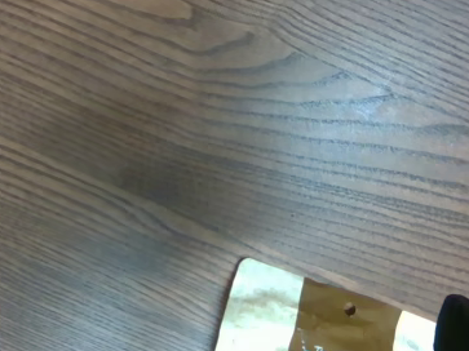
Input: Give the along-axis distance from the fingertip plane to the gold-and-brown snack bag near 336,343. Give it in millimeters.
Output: 119
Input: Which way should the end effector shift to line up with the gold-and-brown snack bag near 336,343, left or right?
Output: right
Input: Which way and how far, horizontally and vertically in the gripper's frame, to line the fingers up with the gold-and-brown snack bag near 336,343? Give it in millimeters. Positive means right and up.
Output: (81, -142)
